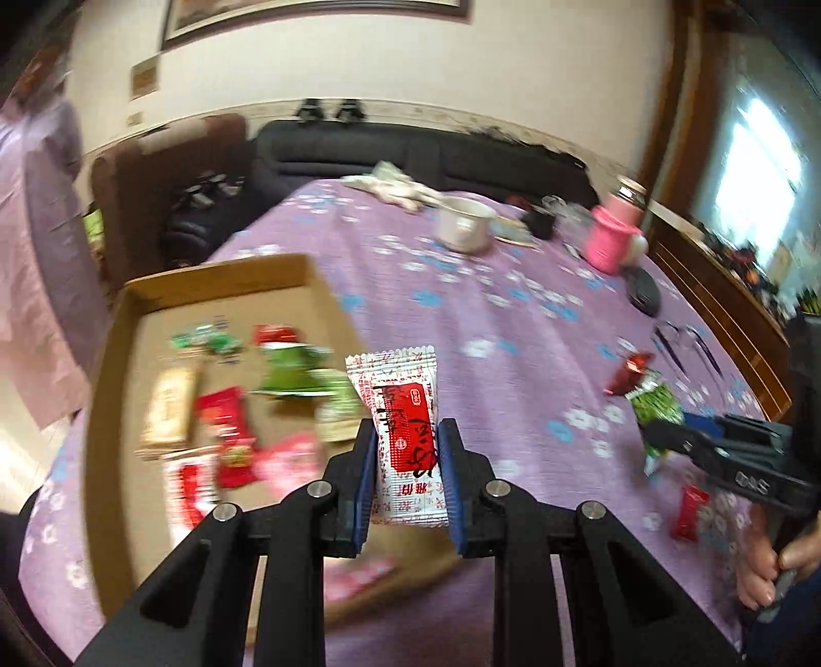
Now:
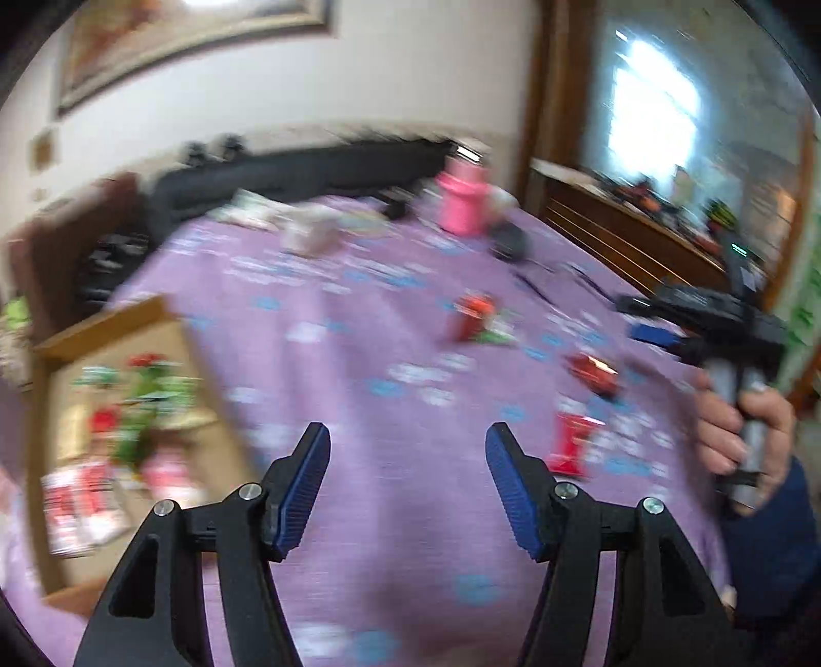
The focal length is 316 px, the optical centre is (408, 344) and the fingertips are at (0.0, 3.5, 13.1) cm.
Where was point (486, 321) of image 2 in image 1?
[644, 377]
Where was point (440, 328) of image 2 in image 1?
[599, 373]
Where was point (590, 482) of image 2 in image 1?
[694, 550]
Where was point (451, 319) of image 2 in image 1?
[610, 366]
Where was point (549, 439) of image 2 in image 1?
[675, 507]
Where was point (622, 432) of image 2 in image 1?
[717, 508]
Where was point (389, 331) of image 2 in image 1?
[559, 367]
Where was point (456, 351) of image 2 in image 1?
[613, 402]
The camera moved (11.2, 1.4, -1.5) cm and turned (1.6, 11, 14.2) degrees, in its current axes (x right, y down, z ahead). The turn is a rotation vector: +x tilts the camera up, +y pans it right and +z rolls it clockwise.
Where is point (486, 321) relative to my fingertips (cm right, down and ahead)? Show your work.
Match in image 1: (644, 377)
Lens distortion: too large to triangulate
Depth ≈ 31.8 cm
Right of the camera ≈ 8.0 cm
Down from the camera ≈ -2.4 cm
From the fingertips = (right, down, depth) − fingertips = (8.0, -2.4, 31.8) − (0.0, 3.5, 13.1) = (8.0, -5.9, 18.7) cm
Would closing now pinch that exact spot? no
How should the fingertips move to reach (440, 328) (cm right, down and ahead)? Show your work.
Match in image 1: (599, 373)
Lens distortion: too large to triangulate
Depth ≈ 33.9 cm
Right of the camera = (x − centre x) × depth ÷ focal length = (440 − 408) × 33.9 ÷ 316 = 3.4 cm
Down from the camera = (y − centre y) × depth ÷ focal length = (328 − 344) × 33.9 ÷ 316 = -1.7 cm
From the fingertips = (right, down, depth) − fingertips = (3.4, -1.7, 33.9) − (0.0, 3.5, 13.1) = (3.4, -5.2, 20.8) cm
Would closing now pinch that exact spot? no
